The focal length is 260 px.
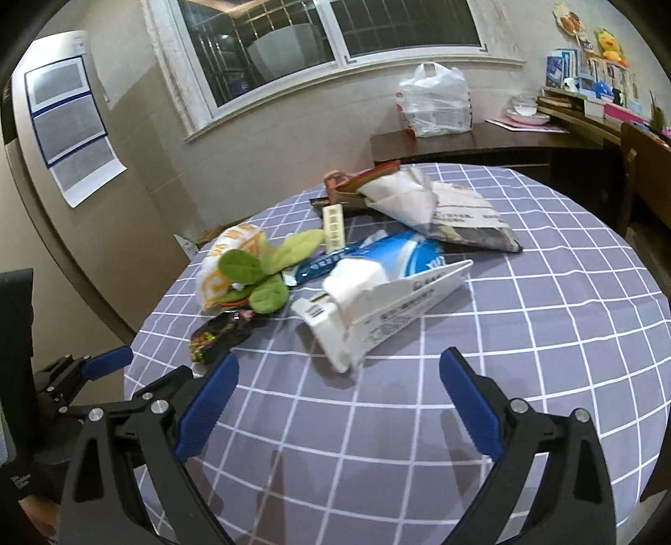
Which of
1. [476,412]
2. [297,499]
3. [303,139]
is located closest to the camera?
[476,412]

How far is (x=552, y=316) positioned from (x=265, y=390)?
210mm

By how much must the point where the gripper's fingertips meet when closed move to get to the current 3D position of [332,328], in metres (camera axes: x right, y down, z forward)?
(-0.004, -0.009, 0.018)

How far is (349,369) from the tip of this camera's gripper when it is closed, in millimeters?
38

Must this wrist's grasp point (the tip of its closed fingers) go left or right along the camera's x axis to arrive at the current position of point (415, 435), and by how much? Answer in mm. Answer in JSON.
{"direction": "right", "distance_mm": 41}

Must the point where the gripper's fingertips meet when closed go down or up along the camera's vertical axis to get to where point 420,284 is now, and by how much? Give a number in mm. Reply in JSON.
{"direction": "up", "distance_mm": 34}

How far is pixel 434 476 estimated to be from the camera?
0.095 meters

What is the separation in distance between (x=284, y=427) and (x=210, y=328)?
107mm

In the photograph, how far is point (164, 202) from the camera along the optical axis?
4.025ft

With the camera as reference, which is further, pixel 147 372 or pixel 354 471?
pixel 147 372

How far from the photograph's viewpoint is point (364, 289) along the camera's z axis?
15.6cm

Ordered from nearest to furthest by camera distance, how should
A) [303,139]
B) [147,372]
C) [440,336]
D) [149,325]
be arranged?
[440,336] → [147,372] → [149,325] → [303,139]

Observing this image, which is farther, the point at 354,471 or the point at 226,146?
the point at 226,146

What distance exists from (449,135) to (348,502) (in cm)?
95.5

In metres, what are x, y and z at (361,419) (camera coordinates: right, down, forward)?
(0.014, 0.079, 0.132)

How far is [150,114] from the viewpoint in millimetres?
863

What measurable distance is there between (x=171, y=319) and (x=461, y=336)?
12.10 inches

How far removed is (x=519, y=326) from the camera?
0.139 meters

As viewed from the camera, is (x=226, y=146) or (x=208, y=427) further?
(x=226, y=146)

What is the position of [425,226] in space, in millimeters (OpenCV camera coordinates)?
(64, -39, 176)

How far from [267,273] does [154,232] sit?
0.898 metres

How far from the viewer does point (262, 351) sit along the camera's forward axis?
0.194 metres

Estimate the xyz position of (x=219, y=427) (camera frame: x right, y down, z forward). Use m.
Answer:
(-0.084, 0.105, 0.149)

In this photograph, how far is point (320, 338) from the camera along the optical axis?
0.476 feet

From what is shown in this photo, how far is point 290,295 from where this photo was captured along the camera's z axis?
9.20 inches

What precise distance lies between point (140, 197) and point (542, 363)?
1146 mm

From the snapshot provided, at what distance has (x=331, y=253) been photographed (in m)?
0.240
